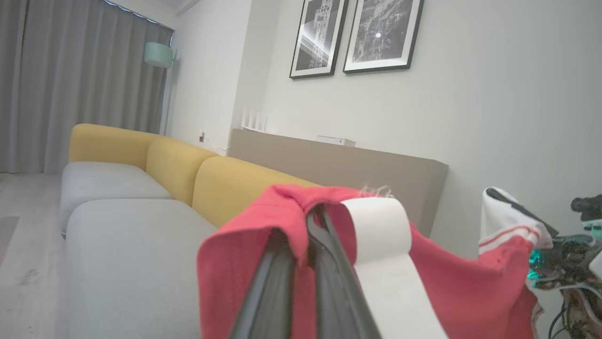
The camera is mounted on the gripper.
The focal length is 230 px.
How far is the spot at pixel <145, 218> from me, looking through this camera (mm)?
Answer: 1071 millimetres
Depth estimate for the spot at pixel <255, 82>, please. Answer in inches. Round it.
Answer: 77 inches
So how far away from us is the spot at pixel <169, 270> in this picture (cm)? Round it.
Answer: 72 centimetres
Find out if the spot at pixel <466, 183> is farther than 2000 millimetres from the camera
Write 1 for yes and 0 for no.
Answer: 0
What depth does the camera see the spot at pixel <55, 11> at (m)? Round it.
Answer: 2.23 metres
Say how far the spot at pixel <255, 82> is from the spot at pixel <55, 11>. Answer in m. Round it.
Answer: 2.46 metres
